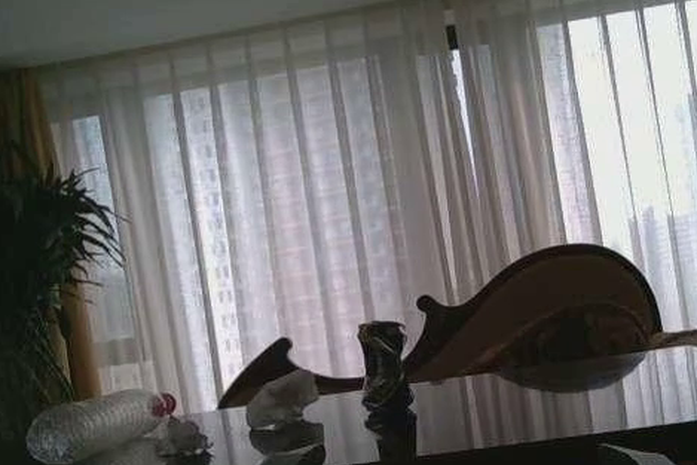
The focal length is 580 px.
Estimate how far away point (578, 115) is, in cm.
261.5
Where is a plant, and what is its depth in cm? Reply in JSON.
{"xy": [36, 229], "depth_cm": 197.4}
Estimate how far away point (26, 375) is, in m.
2.046
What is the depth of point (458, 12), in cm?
264.1
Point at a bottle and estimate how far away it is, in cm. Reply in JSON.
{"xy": [70, 433], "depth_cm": 57.6}
